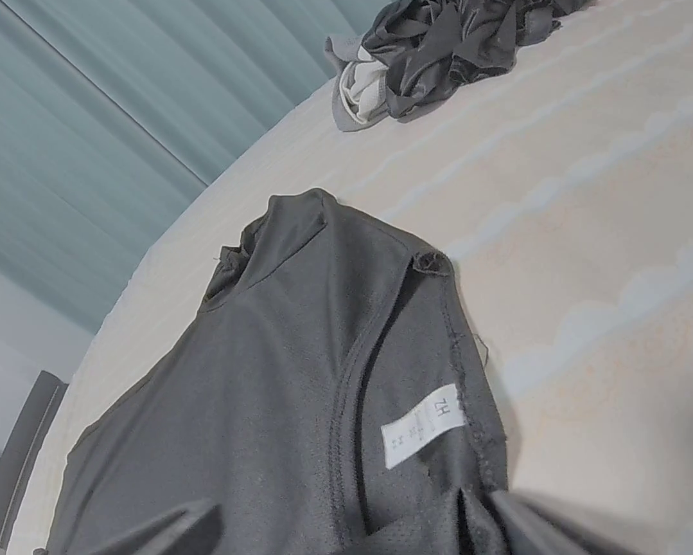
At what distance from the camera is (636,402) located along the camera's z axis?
0.248ft

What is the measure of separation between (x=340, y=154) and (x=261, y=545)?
38.9 centimetres

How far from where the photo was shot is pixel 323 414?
146 millimetres

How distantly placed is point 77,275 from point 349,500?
2.427m

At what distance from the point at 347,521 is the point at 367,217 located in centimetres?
18.6

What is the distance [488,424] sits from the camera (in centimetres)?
9.5

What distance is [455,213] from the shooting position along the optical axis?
0.190 m

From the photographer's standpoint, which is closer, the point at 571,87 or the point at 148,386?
the point at 571,87

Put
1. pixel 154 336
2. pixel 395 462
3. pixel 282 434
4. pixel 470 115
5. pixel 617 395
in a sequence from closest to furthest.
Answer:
pixel 617 395
pixel 395 462
pixel 282 434
pixel 470 115
pixel 154 336

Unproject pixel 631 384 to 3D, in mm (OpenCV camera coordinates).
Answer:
(89, 30, 80)

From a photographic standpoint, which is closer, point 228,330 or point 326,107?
point 228,330

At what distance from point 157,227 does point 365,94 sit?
169.5 cm

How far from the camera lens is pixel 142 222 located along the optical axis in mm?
1665

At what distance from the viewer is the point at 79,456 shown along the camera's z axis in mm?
354

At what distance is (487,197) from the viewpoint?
0.596ft

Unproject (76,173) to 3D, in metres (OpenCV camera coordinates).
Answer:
(-1.393, -0.595, 1.432)

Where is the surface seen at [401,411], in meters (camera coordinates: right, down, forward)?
(0.022, 0.052, 0.123)

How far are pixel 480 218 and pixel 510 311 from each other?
6.6 centimetres

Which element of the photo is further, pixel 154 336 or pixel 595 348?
pixel 154 336

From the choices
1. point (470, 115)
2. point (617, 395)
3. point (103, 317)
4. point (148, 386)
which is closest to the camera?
point (617, 395)

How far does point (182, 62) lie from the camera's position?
1.242 metres

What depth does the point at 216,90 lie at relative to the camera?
1.338 meters

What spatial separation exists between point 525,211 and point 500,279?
44 millimetres
